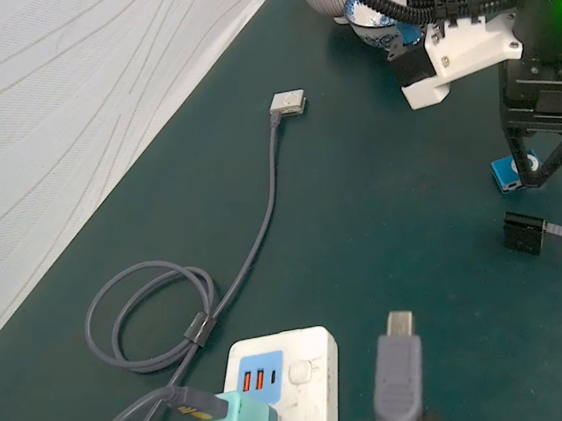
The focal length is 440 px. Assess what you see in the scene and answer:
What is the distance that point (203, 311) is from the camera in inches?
16.02

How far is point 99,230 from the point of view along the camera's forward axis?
55.3cm

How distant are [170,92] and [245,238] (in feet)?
0.999

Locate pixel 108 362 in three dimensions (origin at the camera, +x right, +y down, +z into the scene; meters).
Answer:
(-0.140, 0.122, 0.418)

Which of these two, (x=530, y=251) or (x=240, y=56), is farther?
(x=240, y=56)

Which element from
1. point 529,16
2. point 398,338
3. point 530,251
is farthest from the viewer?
point 530,251

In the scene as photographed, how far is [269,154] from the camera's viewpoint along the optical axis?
19.63 inches

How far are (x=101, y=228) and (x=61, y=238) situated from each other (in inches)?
2.19

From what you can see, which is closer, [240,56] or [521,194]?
[521,194]

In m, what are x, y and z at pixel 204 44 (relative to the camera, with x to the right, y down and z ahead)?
(-0.108, -0.238, 0.706)

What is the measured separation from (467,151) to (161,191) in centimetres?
35.0

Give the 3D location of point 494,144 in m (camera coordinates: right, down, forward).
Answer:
(0.204, -0.059, 0.384)

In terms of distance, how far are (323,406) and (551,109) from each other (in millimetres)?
230

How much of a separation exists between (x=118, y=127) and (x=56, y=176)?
0.307 ft

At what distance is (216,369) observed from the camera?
378 millimetres

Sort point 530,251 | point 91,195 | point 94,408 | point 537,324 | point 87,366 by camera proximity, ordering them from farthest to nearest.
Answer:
point 91,195, point 87,366, point 94,408, point 530,251, point 537,324

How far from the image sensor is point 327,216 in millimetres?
422

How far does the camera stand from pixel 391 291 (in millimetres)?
346

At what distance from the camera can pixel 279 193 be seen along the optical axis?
1.536 feet

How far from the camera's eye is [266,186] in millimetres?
484

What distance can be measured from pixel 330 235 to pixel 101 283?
0.810 feet

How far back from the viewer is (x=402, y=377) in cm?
9.2
